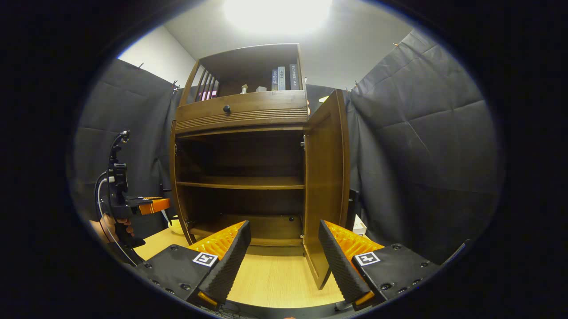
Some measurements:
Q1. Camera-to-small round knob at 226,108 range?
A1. Around 17.2 inches.

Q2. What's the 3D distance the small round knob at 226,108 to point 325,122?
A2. Around 14.2 inches.

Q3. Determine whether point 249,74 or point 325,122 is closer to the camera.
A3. Closer: point 325,122

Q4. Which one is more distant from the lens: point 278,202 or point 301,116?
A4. Point 278,202 is more distant.

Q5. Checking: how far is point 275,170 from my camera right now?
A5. Roughly 31.1 inches.

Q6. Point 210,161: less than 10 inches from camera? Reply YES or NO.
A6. NO

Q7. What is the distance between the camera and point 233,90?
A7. Around 31.9 inches.

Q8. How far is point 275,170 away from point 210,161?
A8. The distance is about 15.4 inches.

